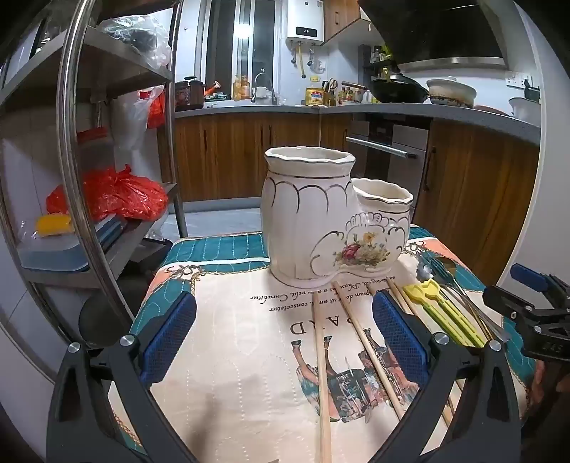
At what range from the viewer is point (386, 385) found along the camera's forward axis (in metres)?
0.121

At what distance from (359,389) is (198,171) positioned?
5.302ft

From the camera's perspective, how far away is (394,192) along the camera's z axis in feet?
0.793

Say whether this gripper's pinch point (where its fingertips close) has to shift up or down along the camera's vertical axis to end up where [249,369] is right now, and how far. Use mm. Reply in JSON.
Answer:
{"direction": "down", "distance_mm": 67}

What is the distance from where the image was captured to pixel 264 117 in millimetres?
1378

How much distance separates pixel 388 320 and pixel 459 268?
0.870 feet

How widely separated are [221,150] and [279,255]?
1.439 metres

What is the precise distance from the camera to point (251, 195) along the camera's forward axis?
5.414 feet

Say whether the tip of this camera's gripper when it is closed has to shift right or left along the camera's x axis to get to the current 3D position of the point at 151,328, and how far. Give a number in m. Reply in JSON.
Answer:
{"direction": "left", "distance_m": 0.053}

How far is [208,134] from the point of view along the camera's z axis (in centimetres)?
136.3

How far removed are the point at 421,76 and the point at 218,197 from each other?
68.90 inches

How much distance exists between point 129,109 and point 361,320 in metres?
0.970

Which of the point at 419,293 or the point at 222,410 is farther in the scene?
the point at 419,293

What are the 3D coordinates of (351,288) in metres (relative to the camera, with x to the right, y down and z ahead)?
(0.075, 0.059, 0.224)

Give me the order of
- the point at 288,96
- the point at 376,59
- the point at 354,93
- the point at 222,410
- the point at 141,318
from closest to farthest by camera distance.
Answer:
the point at 222,410
the point at 141,318
the point at 376,59
the point at 354,93
the point at 288,96

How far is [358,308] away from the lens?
0.198 metres

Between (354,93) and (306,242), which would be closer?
(306,242)

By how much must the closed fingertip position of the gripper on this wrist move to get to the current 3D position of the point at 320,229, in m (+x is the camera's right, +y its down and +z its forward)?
(0.032, -0.038, 0.052)

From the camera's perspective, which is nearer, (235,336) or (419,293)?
(235,336)

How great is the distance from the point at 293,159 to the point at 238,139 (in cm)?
143.2

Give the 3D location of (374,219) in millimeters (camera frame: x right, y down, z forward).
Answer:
(91, -14, 203)

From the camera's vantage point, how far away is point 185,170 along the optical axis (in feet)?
4.766

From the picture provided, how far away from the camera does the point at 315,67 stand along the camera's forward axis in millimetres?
1653

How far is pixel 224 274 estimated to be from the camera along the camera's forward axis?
237 millimetres

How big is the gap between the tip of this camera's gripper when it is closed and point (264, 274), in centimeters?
11.4

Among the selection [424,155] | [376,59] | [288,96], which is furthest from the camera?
[288,96]

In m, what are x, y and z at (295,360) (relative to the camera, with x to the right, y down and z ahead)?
(0.010, 0.098, 0.149)
